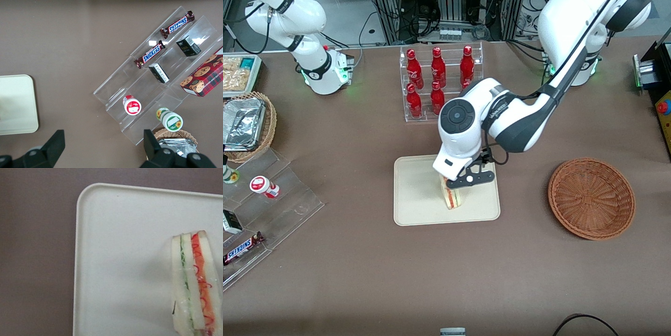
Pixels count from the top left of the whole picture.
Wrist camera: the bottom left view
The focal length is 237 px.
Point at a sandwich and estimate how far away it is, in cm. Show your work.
Position in the image: (197, 289)
Endpoints: (172, 291), (220, 288)
Size in pixels = sqrt((220 - 172)^2 + (291 - 288)^2) = 48 px
Real size: about 5.9 cm
Depth = focal length * real size / size in pixels = 237 * 5.9 / 48 = 29.1 cm
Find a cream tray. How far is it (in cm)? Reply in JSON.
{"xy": [124, 256], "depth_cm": 34.8}
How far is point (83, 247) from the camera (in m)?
0.351
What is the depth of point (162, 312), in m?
0.363
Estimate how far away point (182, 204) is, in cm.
32.3
